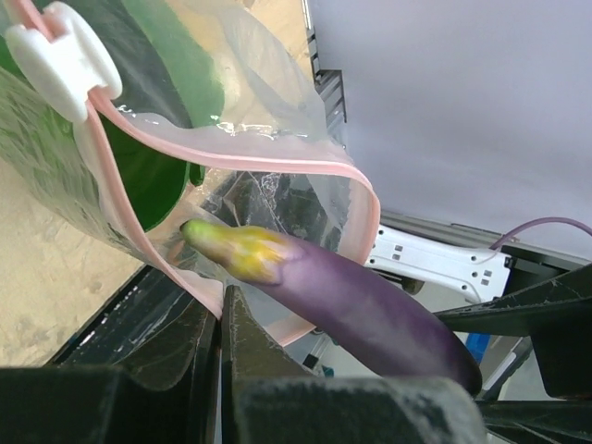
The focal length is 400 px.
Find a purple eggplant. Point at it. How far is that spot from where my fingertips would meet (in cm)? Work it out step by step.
Where the fingertips would meet: at (224, 290), depth ≈ 14.8 cm
Purple eggplant: at (387, 330), depth ≈ 19.8 cm
Ahead = object depth - fingertip depth = 19.8 - 14.8 = 5.0 cm
Right of the fingertips ≈ 7.9 cm
Down from the fingertips ≈ 2.9 cm
Distance = √(ahead² + right² + down²) = √(5.0² + 7.9² + 2.9²) = 9.8 cm
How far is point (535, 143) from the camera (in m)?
0.553
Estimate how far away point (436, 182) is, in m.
0.695
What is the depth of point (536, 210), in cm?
61.7
